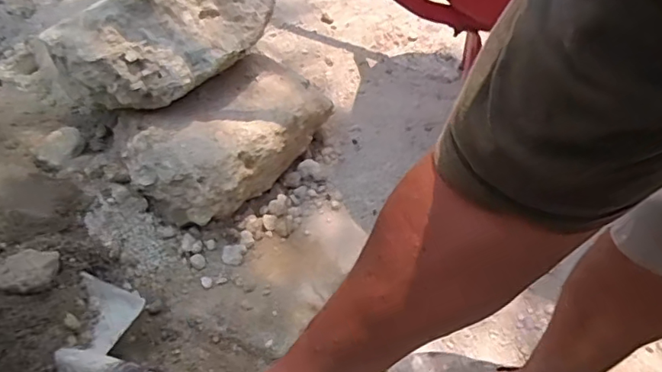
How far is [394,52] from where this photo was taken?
133.3cm

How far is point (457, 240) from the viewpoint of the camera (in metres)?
0.32

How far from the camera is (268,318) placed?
846 millimetres

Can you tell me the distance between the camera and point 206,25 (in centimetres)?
85.0

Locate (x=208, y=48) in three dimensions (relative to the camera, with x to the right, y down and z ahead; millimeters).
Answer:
(-193, -217, 846)

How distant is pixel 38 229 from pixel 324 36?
824 mm

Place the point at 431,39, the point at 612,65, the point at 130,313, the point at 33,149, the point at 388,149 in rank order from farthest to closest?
the point at 431,39, the point at 388,149, the point at 33,149, the point at 130,313, the point at 612,65

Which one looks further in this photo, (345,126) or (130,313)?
(345,126)

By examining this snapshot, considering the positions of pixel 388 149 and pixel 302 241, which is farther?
pixel 388 149

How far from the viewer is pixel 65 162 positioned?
0.83 meters

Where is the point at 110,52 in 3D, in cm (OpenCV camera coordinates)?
(-31.9, -19.3, 77.3)

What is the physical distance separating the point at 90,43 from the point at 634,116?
0.74 metres

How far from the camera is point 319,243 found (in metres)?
0.96

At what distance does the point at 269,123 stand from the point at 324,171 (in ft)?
0.61

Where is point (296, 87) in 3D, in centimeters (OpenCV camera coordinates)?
(-6.5, -18.3, 99.9)

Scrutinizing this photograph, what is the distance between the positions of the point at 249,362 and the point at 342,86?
676 millimetres

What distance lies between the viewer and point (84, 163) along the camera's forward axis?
2.822ft

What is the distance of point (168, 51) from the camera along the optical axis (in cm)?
79.4

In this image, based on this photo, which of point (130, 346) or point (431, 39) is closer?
point (130, 346)

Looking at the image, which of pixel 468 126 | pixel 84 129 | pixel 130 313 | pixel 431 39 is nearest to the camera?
pixel 468 126

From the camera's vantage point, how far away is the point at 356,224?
1.00m

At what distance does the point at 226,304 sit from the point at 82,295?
214 mm

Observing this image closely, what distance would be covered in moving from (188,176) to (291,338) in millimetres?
298
